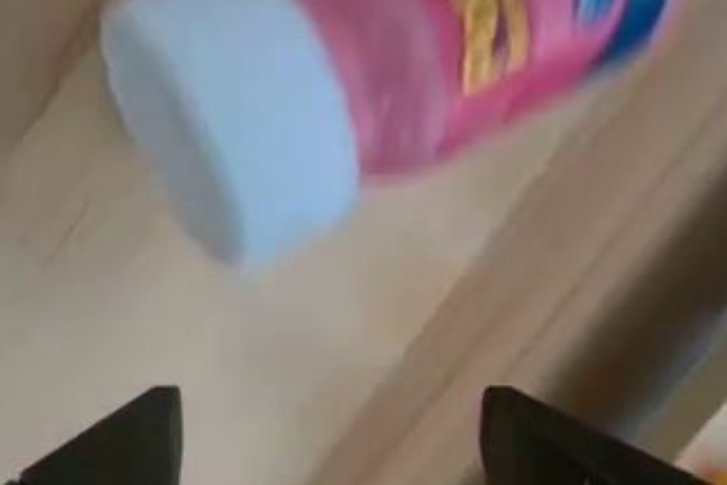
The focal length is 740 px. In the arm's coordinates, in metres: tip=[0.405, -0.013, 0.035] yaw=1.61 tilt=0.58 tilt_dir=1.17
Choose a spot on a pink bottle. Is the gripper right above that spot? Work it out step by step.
Pink bottle: pixel (424, 14)
Going straight down, the gripper lands at: (213, 276)
Gap right in the image ≈ 0.010 m
Gap up in the image ≈ 0.056 m
Image right, in the arm's axes = (cos(yaw), sin(yaw)) = (cos(1.61), sin(1.61)) = (-0.039, 0.999)
Image up, in the arm's axes = (-sin(yaw), cos(yaw)) = (-0.999, -0.039)
Move = gap right × image right + gap up × image up = 0.010 × (-0.039, 0.999) + 0.056 × (-0.999, -0.039) = (-0.056, 0.008) m
New position = tip + move = (0.405, -0.013) + (-0.056, 0.008) = (0.349, -0.005) m
Length of the move = √((-0.056)² + 0.008²) = 0.057 m
Lined up (within 0.02 m)? 0.057 ≥ 0.02, so no
